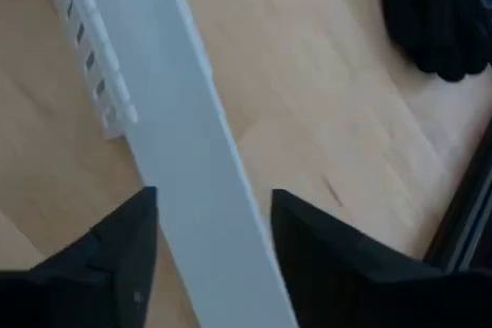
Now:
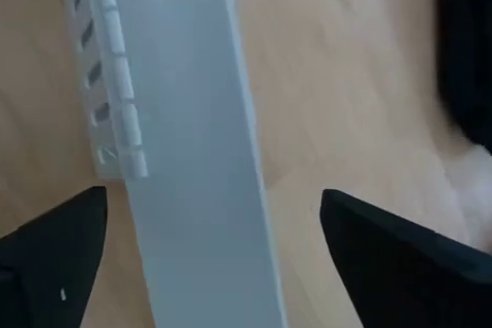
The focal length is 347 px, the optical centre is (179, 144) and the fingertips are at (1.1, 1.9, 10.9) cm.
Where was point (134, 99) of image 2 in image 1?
[120, 69]
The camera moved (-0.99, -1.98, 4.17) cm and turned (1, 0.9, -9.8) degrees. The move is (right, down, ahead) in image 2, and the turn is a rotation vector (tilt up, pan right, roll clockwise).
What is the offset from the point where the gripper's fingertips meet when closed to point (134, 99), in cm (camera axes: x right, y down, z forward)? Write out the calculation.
Match in image 1: (120, 69)
Lens distortion: small
With the camera's turn undone = (120, 69) rotated by (-1, -0.9, 9.8) degrees = (128, 66)
Shift in y = 66 - 99 = -33 px
Pixels from centre = 66 - 144 = -78 px
Depth = (focal length * move down - pixels from centre * move ahead) / shift = (347 * (-1.98) - (-78) * 4.17) / (-33) = (-687.06 - (-325.26)) / (-33) = -361.8 / (-33) = 11.0 cm
Right of the camera = (x - centre x) * depth / focal length = (134 - 179) * 11.0 / 347 = -1.4 cm
Down from the camera = (y - centre y) * depth / focal length = (99 - 144) * 11.0 / 347 = -1.4 cm
Offset = (right, down, depth) - fingertips = (-1.4, -1.4, 11.0) - (1.1, 1.9, 10.9) = (-2.5, -3.3, 0.1) cm
Would the fingertips close on that exact spot? no
